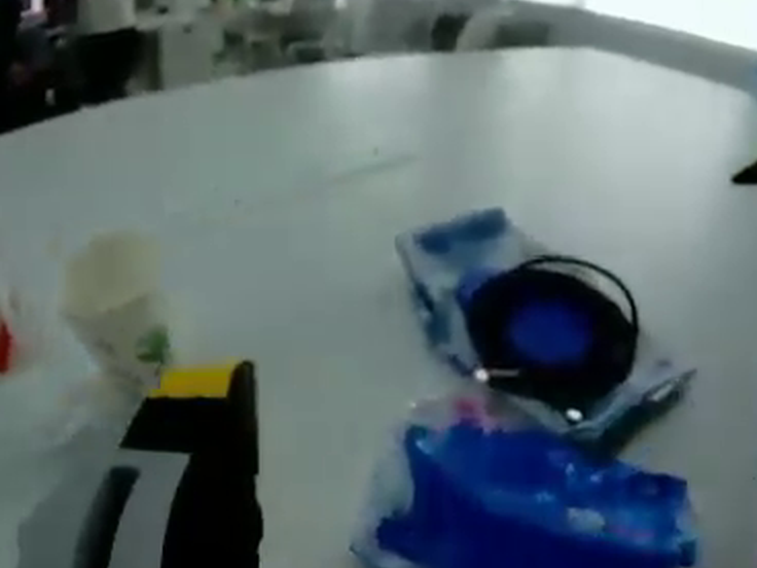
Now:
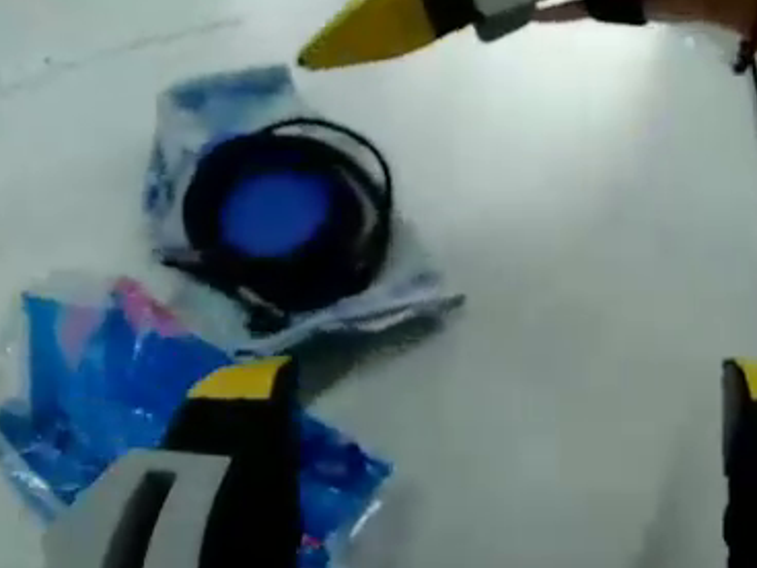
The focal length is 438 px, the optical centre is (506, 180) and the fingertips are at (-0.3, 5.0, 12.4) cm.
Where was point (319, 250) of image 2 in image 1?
[597, 354]
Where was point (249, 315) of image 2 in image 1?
[562, 409]
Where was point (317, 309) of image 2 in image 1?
[606, 396]
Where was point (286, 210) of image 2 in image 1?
[560, 329]
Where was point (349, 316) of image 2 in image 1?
[638, 395]
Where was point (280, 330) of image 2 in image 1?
[591, 416]
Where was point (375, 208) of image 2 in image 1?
[621, 318]
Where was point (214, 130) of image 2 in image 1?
[465, 269]
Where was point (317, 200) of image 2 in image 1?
[582, 319]
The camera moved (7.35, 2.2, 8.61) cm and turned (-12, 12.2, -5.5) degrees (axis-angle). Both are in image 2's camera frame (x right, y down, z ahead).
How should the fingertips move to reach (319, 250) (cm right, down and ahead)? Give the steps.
In image 1: (597, 354)
Lens distortion: too large to triangulate
Estimated depth ≈ 17.5 cm
Right of the camera ≈ -8.0 cm
Down from the camera ≈ 3.0 cm
From the fingertips = (right, down, depth) - fingertips = (-8.0, 3.0, 17.5) - (-0.3, 5.0, 12.4) = (-7.7, -2.0, 5.1) cm
Between the fingers? no
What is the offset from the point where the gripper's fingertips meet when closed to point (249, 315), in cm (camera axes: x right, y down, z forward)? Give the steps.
In image 1: (562, 409)
Lens distortion: too large to triangulate
Estimated depth ≈ 14.2 cm
Right of the camera ≈ -9.9 cm
Down from the camera ≈ 5.2 cm
From the fingertips = (right, down, depth) - fingertips = (-9.9, 5.2, 14.2) - (-0.3, 5.0, 12.4) = (-9.6, 0.2, 1.8) cm
Between the fingers? no
